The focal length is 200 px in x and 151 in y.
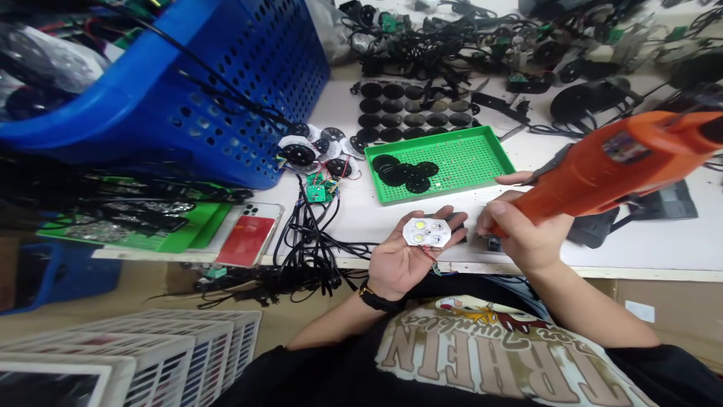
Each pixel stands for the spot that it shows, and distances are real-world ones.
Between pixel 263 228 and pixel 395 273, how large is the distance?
0.328 m

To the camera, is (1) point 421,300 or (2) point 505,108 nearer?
(1) point 421,300

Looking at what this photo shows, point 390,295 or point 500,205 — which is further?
point 390,295

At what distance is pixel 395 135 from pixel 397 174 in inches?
4.84

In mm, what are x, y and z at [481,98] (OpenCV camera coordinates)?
(252, -297, 387)

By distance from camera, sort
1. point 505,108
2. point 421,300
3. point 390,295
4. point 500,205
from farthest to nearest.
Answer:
1. point 505,108
2. point 421,300
3. point 390,295
4. point 500,205

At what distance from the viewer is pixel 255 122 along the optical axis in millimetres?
351

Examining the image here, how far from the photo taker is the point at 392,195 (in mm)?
362

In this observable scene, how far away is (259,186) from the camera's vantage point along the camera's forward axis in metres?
0.439

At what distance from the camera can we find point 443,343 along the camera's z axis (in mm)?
167

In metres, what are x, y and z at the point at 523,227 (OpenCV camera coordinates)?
(0.125, 0.024, 0.128)

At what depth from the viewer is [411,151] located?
0.386 m

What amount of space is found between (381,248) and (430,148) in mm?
276

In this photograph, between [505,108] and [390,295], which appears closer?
[390,295]

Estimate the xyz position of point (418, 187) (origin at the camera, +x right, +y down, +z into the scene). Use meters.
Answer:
(0.104, -0.040, 0.353)

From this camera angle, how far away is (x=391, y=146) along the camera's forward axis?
1.298 feet

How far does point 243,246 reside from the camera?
45.5 centimetres

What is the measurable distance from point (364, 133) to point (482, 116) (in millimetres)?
257

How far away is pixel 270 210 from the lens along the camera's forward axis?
0.424 m

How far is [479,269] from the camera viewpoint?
27.2 cm

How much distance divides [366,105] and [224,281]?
80.4 cm

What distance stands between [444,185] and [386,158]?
0.440 ft

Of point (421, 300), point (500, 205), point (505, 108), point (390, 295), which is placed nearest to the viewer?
point (500, 205)
